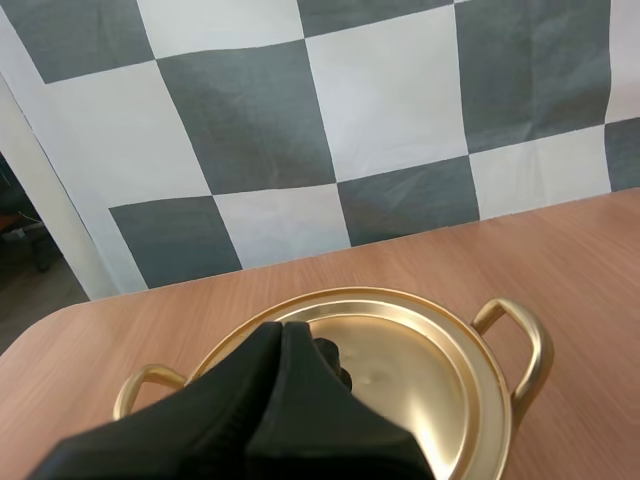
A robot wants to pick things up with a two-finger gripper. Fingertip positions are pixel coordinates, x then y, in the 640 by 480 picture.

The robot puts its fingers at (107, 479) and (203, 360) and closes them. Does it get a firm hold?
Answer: Yes

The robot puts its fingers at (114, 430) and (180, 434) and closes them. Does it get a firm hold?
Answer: Yes

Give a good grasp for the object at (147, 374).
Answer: [[138, 406], [180, 415]]

